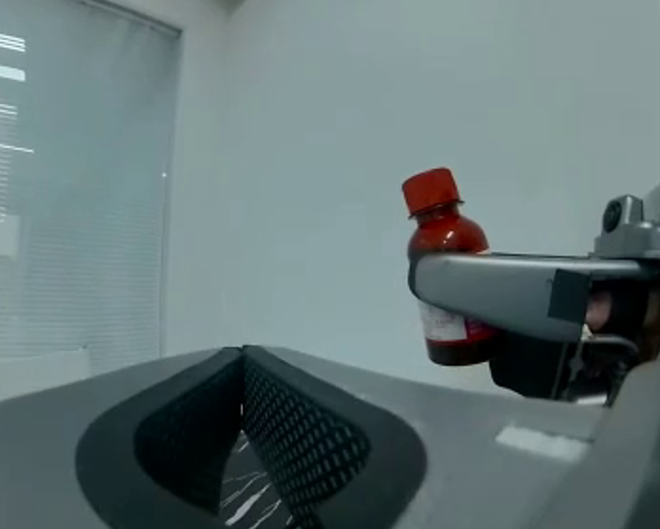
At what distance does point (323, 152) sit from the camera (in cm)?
92.9

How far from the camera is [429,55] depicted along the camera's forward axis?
27.58 inches

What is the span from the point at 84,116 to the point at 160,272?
749 mm

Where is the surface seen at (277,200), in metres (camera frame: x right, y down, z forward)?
(-0.191, -0.241, 1.051)

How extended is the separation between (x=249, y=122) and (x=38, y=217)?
0.97 metres

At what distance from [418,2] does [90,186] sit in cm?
135.5

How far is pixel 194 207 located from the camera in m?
1.17

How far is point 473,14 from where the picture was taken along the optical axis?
23.93 inches

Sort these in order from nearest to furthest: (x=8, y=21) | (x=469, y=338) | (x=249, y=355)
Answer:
(x=249, y=355) < (x=469, y=338) < (x=8, y=21)

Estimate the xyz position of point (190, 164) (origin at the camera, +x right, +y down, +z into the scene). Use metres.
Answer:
(-0.627, -0.452, 1.138)

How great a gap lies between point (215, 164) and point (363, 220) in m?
0.83

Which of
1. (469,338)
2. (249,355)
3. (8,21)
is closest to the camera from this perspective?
(249,355)

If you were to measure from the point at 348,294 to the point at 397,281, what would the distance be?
0.16 metres

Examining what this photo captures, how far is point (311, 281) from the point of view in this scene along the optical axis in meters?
0.97

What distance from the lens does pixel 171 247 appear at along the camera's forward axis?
1095mm

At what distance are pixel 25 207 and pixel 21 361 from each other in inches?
21.80

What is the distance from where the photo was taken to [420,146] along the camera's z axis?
75.7cm

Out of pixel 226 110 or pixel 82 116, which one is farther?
pixel 226 110

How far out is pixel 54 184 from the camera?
0.70 m

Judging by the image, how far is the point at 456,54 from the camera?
660 mm

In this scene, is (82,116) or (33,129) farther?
(82,116)

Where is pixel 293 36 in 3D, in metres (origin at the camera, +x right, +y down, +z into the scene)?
(-0.103, -0.955, 0.971)
